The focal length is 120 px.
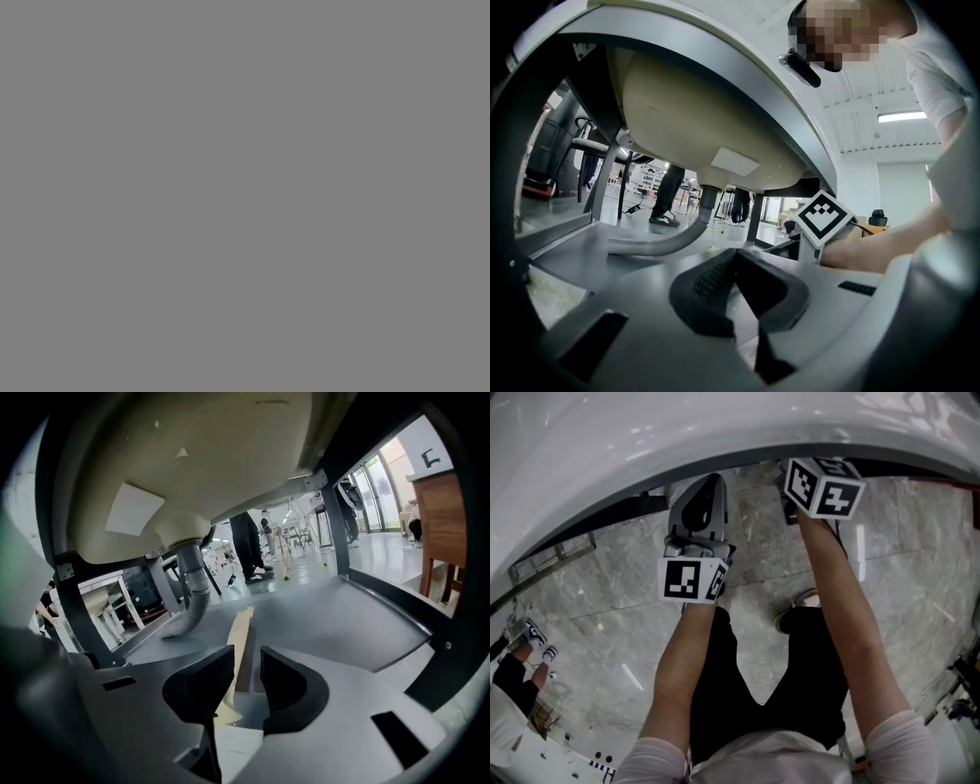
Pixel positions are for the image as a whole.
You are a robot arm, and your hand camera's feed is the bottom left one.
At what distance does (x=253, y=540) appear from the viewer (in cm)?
99.4

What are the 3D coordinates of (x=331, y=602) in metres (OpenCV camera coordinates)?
(0.162, 0.024, 0.190)

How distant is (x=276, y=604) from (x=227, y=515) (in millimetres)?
248

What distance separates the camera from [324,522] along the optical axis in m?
1.66

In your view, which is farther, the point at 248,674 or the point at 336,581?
the point at 336,581

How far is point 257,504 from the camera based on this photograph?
253 millimetres

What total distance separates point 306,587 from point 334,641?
7.47 inches

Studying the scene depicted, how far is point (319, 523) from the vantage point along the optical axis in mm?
1767

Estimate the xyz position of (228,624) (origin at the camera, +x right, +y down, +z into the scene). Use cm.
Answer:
(-3.8, 7.7, 24.8)

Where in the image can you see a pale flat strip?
[243, 625]

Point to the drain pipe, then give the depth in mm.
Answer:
(194, 592), 186 mm

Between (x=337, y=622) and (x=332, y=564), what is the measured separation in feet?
3.02

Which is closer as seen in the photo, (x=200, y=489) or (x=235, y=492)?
(x=200, y=489)

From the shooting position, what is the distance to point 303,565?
107.4cm

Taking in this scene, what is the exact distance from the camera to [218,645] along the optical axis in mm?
191

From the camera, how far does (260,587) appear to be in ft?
2.79

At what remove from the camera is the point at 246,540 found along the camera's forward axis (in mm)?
918

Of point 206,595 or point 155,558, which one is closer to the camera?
point 206,595

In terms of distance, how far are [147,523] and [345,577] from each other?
435 mm

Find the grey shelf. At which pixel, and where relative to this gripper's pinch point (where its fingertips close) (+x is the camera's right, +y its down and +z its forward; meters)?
(337, 615), offset (0.153, -0.012, 0.048)
